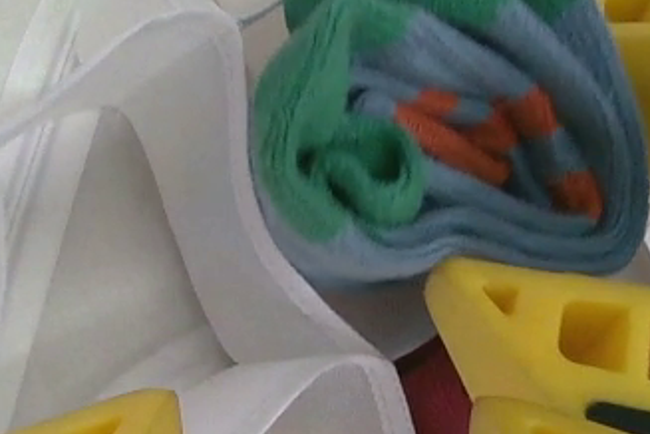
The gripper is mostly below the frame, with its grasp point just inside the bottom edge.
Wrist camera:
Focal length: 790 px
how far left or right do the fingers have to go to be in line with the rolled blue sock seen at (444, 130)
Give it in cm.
Right 2.1 cm
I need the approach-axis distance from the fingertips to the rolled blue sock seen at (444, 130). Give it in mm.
62 mm
